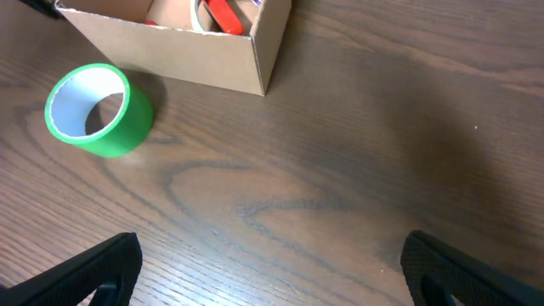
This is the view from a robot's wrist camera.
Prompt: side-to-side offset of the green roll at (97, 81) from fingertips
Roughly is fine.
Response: I'd say 19 cm left.

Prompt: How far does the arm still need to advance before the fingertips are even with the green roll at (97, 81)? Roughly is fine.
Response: It's 23 cm.

